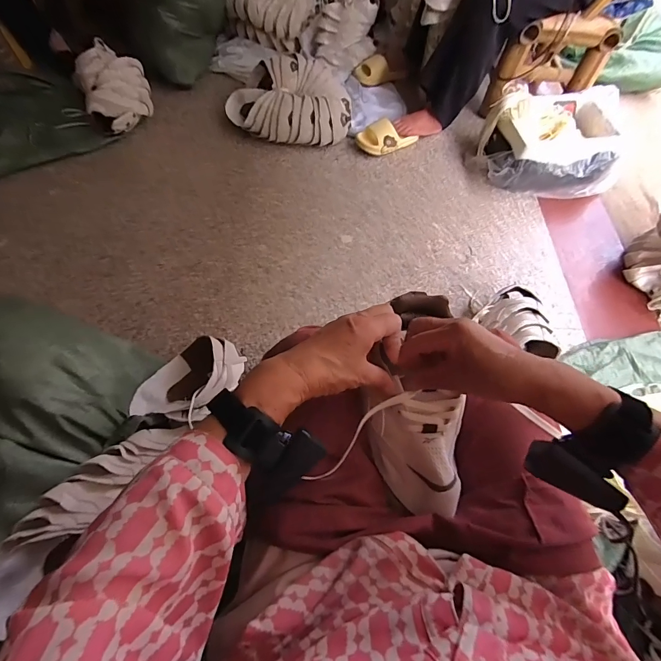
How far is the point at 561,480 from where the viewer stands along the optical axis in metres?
0.30

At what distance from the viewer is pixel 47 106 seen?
1398 mm

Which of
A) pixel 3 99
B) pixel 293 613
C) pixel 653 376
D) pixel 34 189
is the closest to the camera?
pixel 293 613

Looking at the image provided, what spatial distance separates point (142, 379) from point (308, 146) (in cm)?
96.7

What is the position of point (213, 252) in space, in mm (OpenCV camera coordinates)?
(-334, -223, 1042)

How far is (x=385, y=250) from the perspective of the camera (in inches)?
42.38

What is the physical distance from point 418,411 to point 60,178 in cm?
140.9

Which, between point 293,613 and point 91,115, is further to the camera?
point 91,115

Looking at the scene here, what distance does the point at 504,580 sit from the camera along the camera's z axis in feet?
1.01

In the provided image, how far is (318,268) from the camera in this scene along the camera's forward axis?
1.03 metres

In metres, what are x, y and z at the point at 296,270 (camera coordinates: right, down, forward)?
(-0.094, -0.169, 1.021)

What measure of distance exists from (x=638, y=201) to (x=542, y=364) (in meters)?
1.48

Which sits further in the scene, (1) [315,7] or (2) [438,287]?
(1) [315,7]

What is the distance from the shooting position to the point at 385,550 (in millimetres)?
318

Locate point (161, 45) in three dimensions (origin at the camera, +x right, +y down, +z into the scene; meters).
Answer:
(-0.618, -1.040, 1.331)

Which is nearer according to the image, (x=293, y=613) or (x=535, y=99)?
(x=293, y=613)

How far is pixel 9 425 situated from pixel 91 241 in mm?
678

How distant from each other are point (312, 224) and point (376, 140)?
40.0 cm

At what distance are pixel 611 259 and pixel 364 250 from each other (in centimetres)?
77.3

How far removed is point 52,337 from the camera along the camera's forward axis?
0.65 metres

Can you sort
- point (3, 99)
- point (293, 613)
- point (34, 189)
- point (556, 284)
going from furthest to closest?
point (3, 99)
point (34, 189)
point (556, 284)
point (293, 613)

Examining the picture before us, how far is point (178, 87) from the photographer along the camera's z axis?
1445 mm

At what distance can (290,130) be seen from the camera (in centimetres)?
123.3
